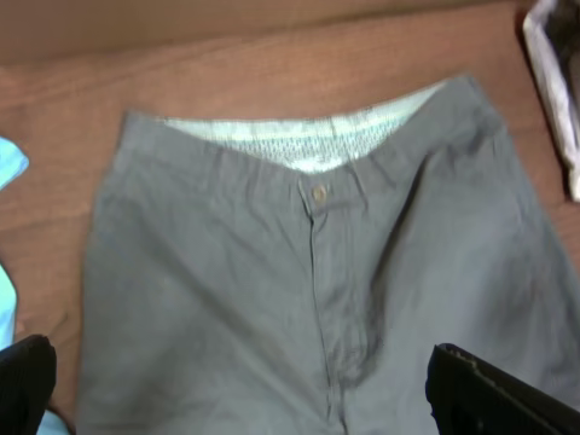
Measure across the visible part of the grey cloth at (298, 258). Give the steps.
True size ~ 52.9 cm
Edge pixels: (86, 262), (565, 253)
Size in the image = sqrt((565 - 86)**2 + (262 - 253)**2) = 479 px
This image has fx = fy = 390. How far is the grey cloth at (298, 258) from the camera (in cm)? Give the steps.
Depth = focal length * true size / size in the image = 390 * 52.9 / 479 = 43.1 cm
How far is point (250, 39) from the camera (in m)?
0.436
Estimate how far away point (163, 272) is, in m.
0.385
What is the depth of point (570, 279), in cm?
44.7
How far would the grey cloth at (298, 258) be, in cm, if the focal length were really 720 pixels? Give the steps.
Depth = focal length * true size / size in the image = 720 * 52.9 / 479 = 79.5 cm
